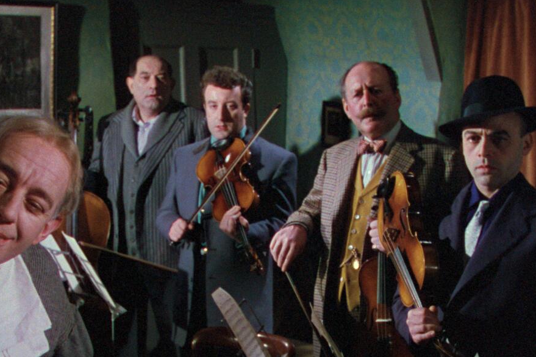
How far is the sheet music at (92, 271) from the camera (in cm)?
245.5
